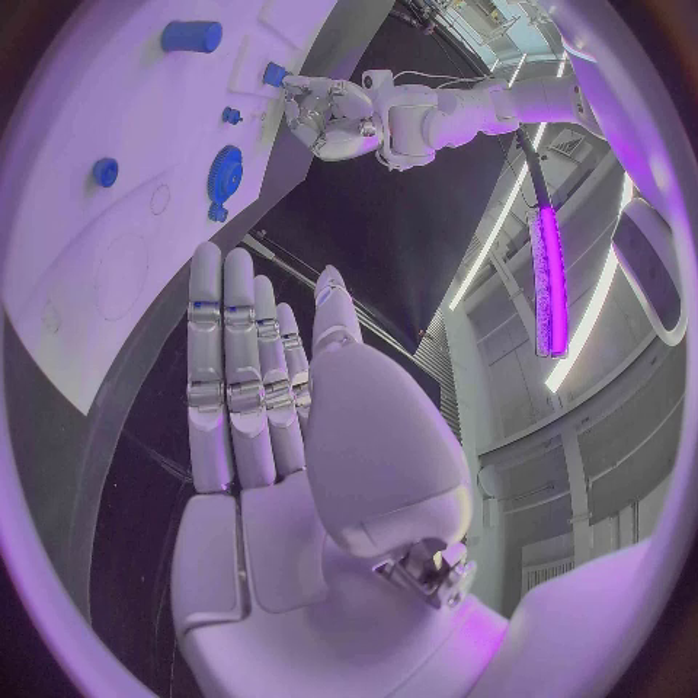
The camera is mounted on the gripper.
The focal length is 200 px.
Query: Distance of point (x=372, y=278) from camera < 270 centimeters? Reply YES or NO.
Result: YES.
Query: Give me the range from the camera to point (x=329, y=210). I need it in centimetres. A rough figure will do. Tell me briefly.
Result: Roughly 98 centimeters from the viewpoint.
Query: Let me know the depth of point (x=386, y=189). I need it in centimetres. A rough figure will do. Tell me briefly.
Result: Depth: 96 centimeters.
